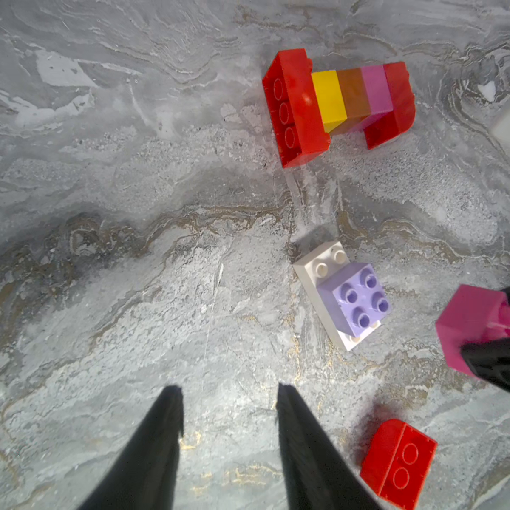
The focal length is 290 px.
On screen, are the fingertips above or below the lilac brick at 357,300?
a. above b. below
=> b.
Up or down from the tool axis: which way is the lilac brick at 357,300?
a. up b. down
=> b.
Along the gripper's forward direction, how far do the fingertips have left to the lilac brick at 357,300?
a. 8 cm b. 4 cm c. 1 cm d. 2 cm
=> a.
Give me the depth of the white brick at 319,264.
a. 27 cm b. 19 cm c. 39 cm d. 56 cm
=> b.
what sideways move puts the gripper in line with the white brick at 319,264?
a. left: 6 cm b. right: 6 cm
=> b.
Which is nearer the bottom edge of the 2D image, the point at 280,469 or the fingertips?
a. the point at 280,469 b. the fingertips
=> a.
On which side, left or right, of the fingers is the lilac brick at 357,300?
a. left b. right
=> b.
